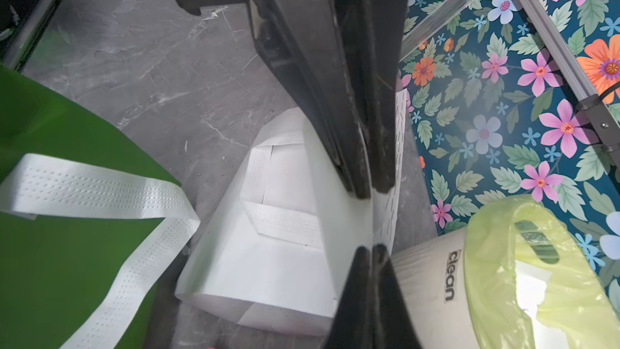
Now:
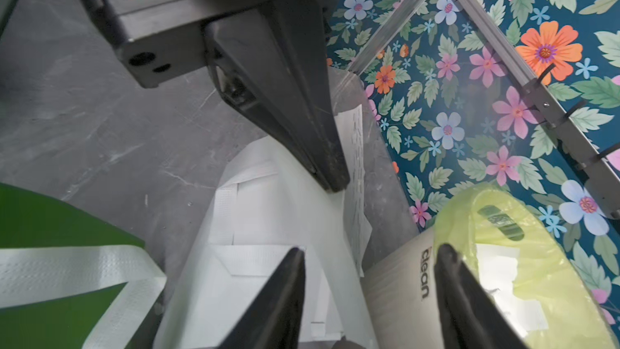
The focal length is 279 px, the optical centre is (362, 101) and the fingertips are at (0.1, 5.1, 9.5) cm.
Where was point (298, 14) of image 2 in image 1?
out of view
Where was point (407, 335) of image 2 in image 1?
[422, 333]
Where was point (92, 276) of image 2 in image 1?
[136, 204]
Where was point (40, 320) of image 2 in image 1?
[87, 235]
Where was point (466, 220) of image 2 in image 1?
[505, 230]
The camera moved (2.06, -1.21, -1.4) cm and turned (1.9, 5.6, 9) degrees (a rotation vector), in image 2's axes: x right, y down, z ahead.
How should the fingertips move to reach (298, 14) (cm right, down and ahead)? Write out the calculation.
In image 1: out of view, so can't triangulate
Estimated depth ≈ 11.0 cm
Right of the camera ≈ -2.5 cm
Down from the camera ≈ -3.2 cm
From the fingertips = (right, down, depth) - fingertips = (-2.5, -3.2, 11.0) - (0.1, 5.1, 9.5) = (-2.6, -8.3, 1.5) cm
Between the fingers? no
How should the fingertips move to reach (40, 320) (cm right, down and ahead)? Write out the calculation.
In image 1: (87, 235)
Lens distortion: small, but non-square pixels can throw off triangulation
Estimated depth ≈ 15.9 cm
Right of the camera ≈ -18.4 cm
Down from the camera ≈ 11.6 cm
From the fingertips = (right, down, depth) - fingertips = (-18.4, 11.6, 15.9) - (0.1, 5.1, 9.5) = (-18.5, 6.5, 6.4) cm
Between the fingers? no
